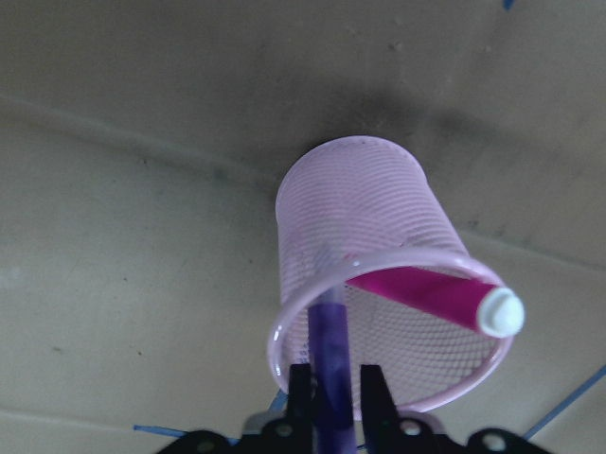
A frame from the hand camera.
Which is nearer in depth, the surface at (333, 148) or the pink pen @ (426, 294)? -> The pink pen @ (426, 294) is closest.
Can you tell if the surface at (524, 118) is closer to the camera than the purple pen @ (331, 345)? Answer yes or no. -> no
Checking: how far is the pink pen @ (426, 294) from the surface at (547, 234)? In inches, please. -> roughly 5.6 inches
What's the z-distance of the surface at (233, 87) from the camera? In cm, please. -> Approximately 19.4 centimeters.
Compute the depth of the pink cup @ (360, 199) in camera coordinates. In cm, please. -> 17.0 centimeters from the camera.
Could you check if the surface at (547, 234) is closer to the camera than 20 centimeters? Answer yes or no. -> no
